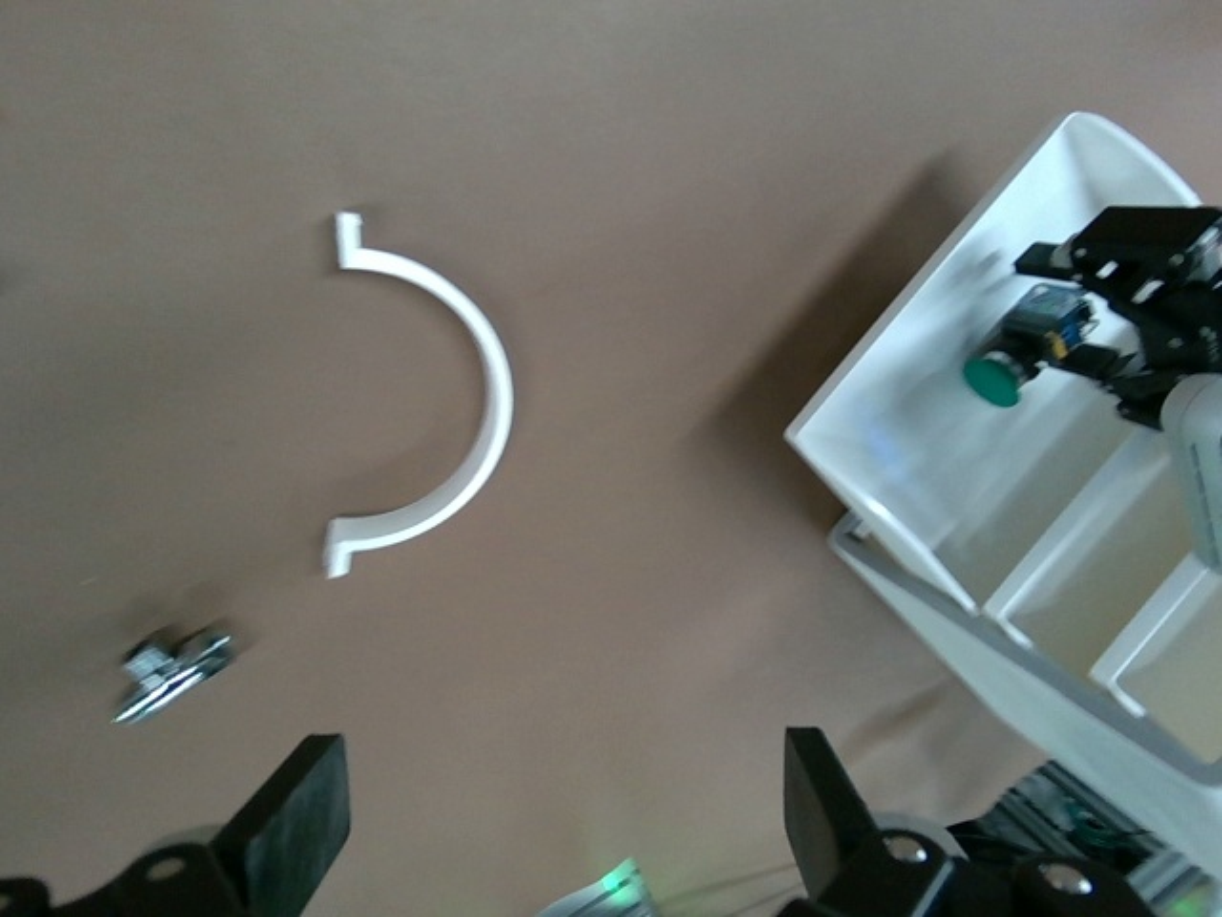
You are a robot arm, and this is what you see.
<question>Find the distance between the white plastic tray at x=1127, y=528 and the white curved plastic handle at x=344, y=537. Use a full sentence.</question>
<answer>The actual distance between the white plastic tray at x=1127, y=528 and the white curved plastic handle at x=344, y=537 is close to 46.1 cm.</answer>
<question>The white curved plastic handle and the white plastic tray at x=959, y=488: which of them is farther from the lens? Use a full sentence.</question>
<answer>From the camera's viewpoint, the farther of the white curved plastic handle and the white plastic tray at x=959, y=488 is the white plastic tray.</answer>
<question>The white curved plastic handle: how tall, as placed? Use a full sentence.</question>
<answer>As it sits, the white curved plastic handle is 1.8 cm tall.</answer>
